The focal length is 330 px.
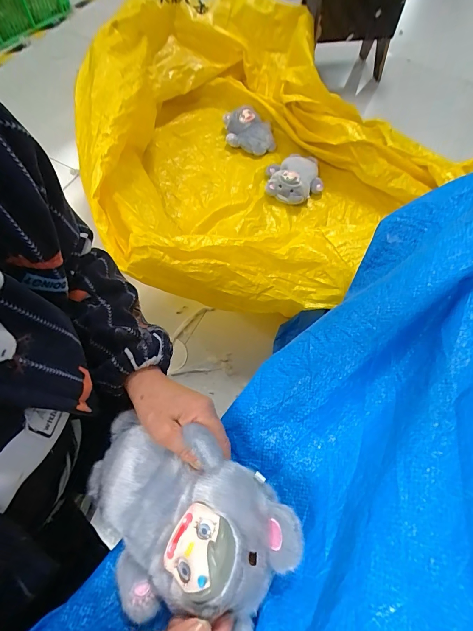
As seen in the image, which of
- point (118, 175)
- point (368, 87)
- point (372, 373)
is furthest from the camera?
point (368, 87)

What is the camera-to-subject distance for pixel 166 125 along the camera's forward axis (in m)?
1.08

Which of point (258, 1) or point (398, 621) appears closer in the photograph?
point (398, 621)

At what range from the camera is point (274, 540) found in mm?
263

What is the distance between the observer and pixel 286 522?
0.26 m

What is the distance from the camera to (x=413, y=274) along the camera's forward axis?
1.062 feet

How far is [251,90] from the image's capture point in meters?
1.07

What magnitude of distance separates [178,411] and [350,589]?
0.18 m

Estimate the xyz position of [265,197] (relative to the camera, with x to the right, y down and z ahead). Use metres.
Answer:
(0.089, -0.364, 1.016)

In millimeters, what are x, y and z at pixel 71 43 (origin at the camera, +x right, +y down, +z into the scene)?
(-601, -986, 1197)

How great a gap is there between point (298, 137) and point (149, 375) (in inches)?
39.21

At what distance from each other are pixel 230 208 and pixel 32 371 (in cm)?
82.4

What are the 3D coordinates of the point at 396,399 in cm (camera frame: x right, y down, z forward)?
(15.1, 7.9, 31.1)

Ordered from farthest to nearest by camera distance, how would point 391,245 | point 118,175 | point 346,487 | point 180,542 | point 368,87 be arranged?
point 368,87 → point 118,175 → point 391,245 → point 346,487 → point 180,542

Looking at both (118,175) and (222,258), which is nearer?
(222,258)

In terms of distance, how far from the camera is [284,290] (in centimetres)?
68.4

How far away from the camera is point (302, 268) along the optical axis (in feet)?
2.25

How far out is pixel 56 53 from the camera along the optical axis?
3.878ft

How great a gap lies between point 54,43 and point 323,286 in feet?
4.36

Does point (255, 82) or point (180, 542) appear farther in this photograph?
point (255, 82)

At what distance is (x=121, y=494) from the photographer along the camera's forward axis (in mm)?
303

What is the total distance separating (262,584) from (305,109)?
1.16 meters

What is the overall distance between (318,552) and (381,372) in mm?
169
